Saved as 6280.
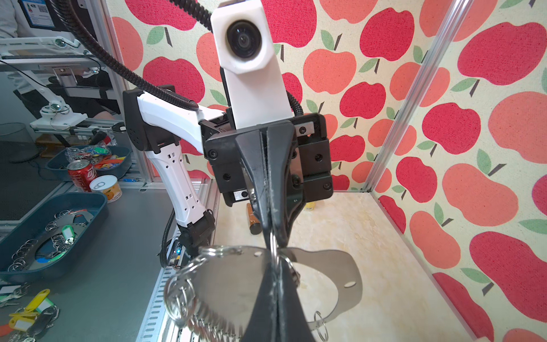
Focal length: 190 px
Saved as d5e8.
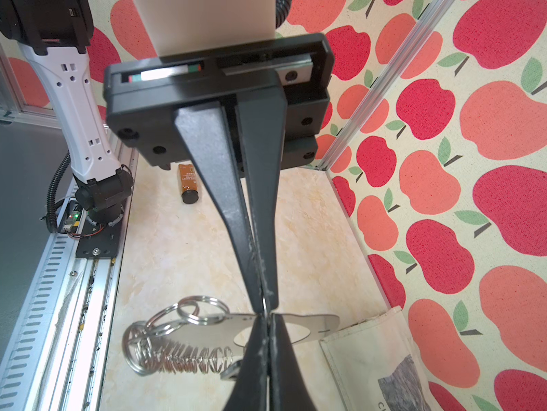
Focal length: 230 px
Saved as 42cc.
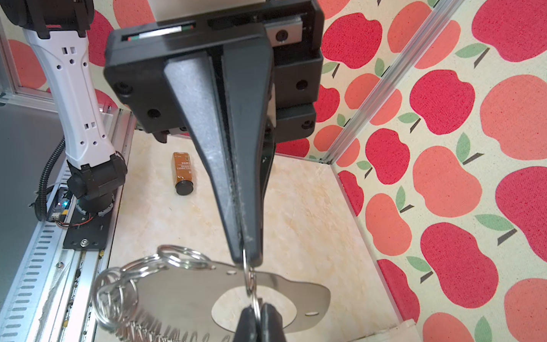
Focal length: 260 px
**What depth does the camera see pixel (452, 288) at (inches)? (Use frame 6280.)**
23.7

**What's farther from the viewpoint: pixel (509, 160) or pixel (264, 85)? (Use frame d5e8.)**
pixel (509, 160)

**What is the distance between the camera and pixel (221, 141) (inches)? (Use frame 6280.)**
6.0

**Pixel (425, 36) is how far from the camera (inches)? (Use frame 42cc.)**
30.1

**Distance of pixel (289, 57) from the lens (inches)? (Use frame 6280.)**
24.8

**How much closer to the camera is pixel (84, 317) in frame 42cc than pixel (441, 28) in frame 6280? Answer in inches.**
8.7

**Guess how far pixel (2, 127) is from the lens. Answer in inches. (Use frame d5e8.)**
21.2

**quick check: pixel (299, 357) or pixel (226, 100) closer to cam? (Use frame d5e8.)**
pixel (226, 100)

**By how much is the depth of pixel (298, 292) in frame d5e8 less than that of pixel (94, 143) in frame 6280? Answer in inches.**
8.8

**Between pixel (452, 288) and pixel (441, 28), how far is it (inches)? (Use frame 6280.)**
31.0

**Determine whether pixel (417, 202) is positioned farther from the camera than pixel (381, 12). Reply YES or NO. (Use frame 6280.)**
YES

